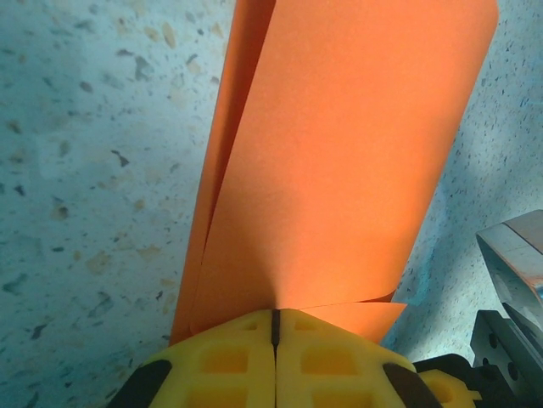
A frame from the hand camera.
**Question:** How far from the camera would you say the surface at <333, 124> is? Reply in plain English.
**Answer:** The range from the camera to the surface at <333, 124> is 8.5 centimeters.

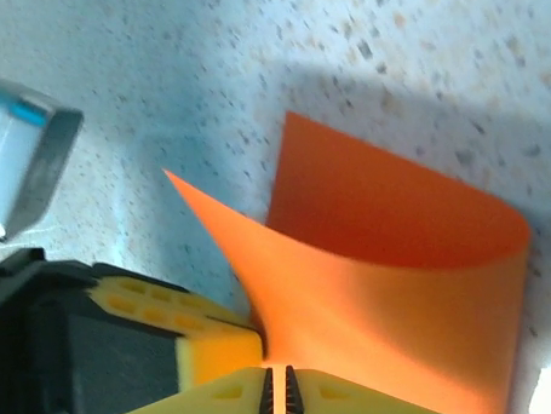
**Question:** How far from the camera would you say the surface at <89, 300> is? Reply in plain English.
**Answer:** The range from the camera to the surface at <89, 300> is 15.1 centimeters.

